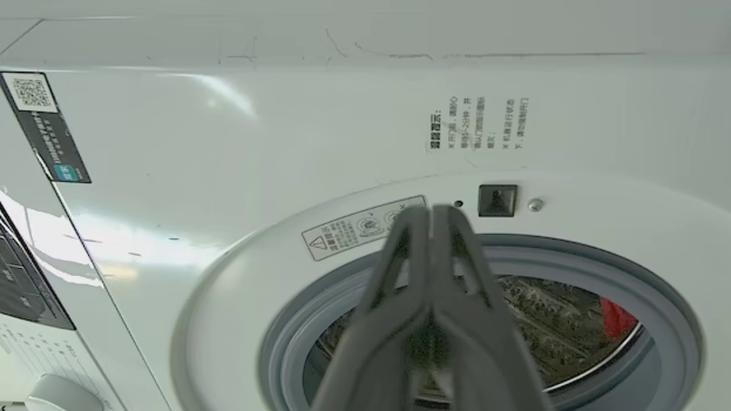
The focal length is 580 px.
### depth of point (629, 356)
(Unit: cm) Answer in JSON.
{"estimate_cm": 53.5}

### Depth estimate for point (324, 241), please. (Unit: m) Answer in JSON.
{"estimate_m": 0.369}

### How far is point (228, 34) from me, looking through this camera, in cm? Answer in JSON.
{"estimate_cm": 29.5}

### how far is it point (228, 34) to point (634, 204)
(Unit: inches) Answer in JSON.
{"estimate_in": 9.5}

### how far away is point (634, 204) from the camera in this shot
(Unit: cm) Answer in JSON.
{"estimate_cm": 32.6}

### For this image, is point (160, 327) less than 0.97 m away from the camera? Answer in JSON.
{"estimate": true}

